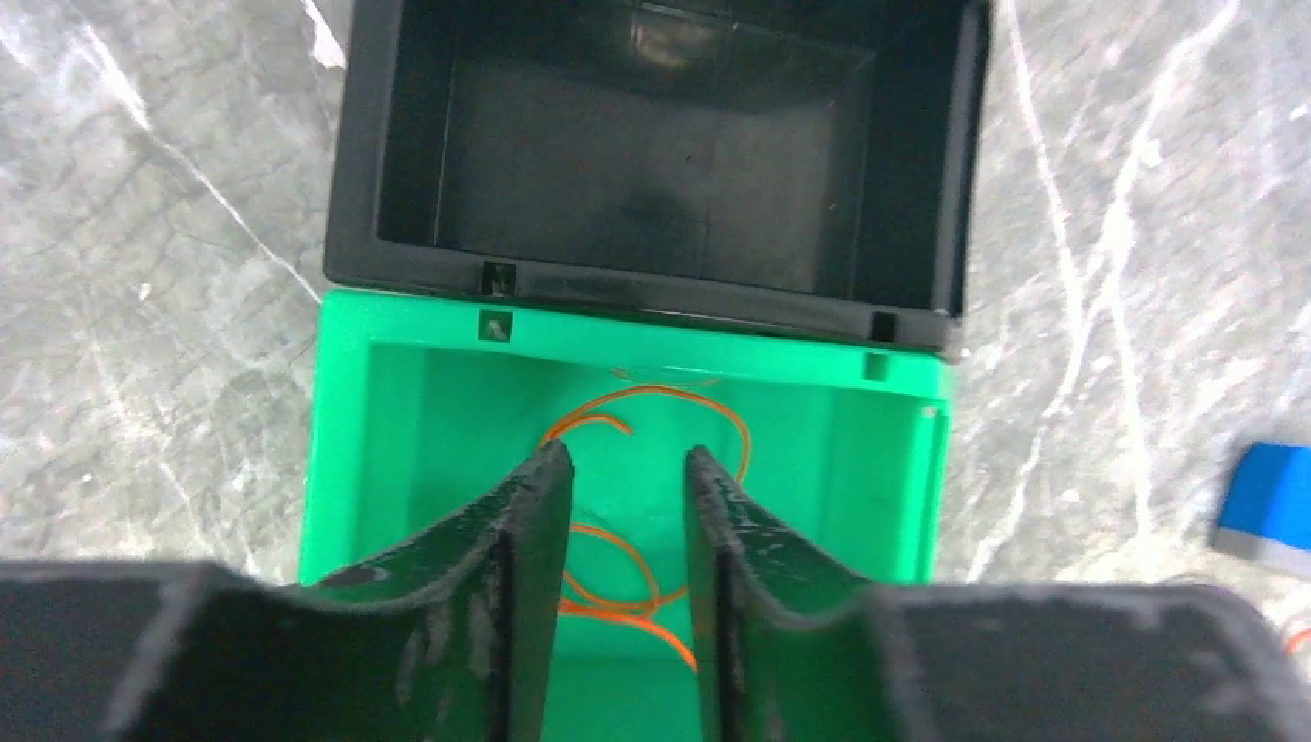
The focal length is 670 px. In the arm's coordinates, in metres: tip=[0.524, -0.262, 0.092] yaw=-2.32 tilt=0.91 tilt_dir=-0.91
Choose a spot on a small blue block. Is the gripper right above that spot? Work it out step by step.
Small blue block: at (1263, 532)
Where the gripper would land: (592, 429)
Gap right in the image: about 0.264 m
Gap up in the image: about -0.041 m
Image right, in the arm's axes = (cos(yaw), sin(yaw)) = (cos(-2.32), sin(-2.32)) = (-0.681, -0.732)
Image up, in the arm's axes = (-sin(yaw), cos(yaw)) = (0.732, -0.681)
Move = gap right * image right + gap up * image up = 0.264 * (-0.681, -0.732) + (-0.041) * (0.732, -0.681) = (-0.210, -0.165) m
New position = tip + move = (0.524, -0.262) + (-0.210, -0.165) = (0.314, -0.427) m
Distance to move = sqrt((-0.210)^2 + (-0.165)^2) = 0.267 m
Lined up (within 0.02 m)? 0.267 >= 0.02, so no
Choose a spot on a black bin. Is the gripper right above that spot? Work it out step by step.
Black bin: at (681, 158)
Where the gripper would land: (592, 429)
Gap right in the image: about 0.029 m
Gap up in the image: about 0.092 m
Image right, in the arm's axes = (cos(yaw), sin(yaw)) = (cos(-2.32), sin(-2.32)) = (-0.681, -0.732)
Image up, in the arm's axes = (-sin(yaw), cos(yaw)) = (0.732, -0.681)
Move = gap right * image right + gap up * image up = 0.029 * (-0.681, -0.732) + 0.092 * (0.732, -0.681) = (0.048, -0.084) m
New position = tip + move = (0.524, -0.262) + (0.048, -0.084) = (0.572, -0.346) m
Distance to move = sqrt(0.048^2 + (-0.084)^2) = 0.097 m
Lined up (within 0.02 m)? 0.097 >= 0.02, so no
